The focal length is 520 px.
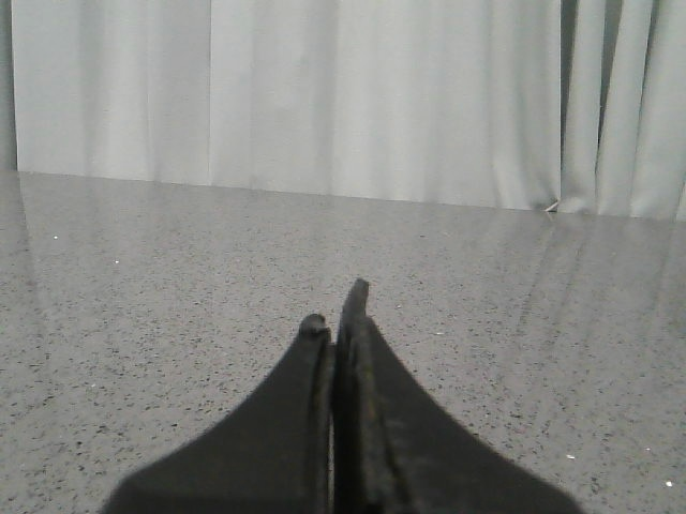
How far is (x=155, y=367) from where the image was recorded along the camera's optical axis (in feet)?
1.021

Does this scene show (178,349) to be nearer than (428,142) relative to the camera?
Yes

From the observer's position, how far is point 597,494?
9.35 inches

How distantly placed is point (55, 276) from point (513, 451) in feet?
1.212

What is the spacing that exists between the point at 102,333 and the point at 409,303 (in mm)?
227

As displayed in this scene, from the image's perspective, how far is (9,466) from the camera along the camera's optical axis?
22.9 centimetres

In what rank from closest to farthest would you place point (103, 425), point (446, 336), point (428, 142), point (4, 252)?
point (103, 425) → point (446, 336) → point (4, 252) → point (428, 142)

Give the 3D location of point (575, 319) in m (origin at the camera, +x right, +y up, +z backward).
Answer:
(0.184, -0.069, -0.420)

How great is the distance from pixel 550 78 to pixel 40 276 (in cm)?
65.7

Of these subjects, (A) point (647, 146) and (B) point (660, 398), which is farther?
(A) point (647, 146)

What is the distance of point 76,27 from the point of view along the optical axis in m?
0.735

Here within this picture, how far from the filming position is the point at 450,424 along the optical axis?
0.238 ft

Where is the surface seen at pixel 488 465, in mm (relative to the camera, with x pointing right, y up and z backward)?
(17, -27, -62)

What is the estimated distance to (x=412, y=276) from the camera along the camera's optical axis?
0.488m

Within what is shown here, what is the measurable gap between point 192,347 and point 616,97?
0.689 m

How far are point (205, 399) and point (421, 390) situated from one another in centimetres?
22.9

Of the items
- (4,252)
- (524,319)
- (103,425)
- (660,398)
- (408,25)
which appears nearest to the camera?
(103,425)

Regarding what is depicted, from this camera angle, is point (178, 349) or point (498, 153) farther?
point (498, 153)

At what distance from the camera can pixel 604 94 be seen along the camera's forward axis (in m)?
0.753

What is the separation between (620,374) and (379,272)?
8.46 inches

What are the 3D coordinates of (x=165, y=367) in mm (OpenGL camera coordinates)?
(-105, -80, -312)

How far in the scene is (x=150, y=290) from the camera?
0.417 meters

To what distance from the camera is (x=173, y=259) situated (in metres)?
0.489
